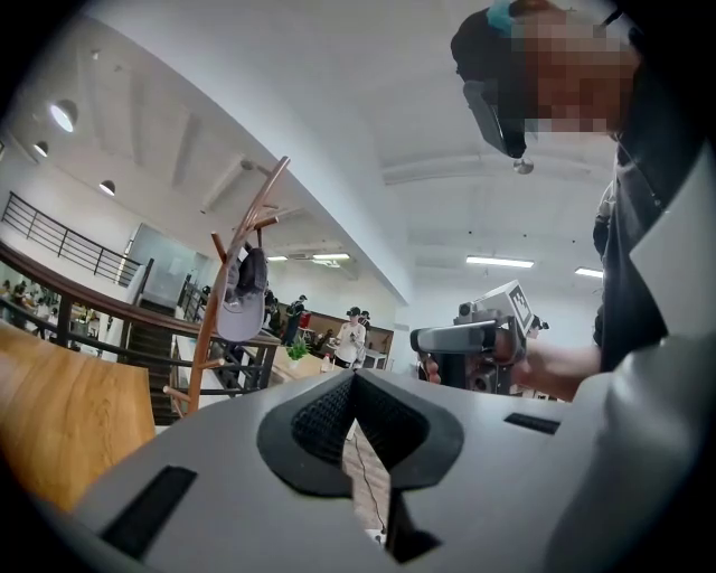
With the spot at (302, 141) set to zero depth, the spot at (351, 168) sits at 0.60 meters.
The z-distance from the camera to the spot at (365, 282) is 5.21 meters.
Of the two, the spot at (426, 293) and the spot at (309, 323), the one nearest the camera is the spot at (426, 293).
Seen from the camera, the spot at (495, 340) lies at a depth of 0.16 meters.
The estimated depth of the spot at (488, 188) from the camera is 1.89 meters.
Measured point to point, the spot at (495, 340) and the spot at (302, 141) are 1.68 meters apart.
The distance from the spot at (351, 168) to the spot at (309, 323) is 5.03 meters.
